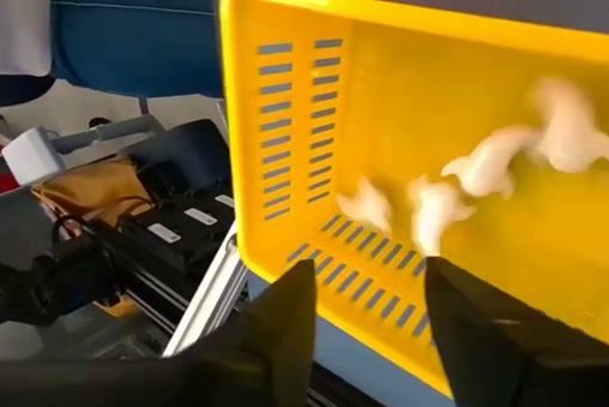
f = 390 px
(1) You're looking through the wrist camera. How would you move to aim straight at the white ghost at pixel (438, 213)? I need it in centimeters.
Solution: 3.1 right, then 0.2 up
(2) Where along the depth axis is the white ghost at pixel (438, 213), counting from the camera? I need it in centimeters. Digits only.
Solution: 15.6
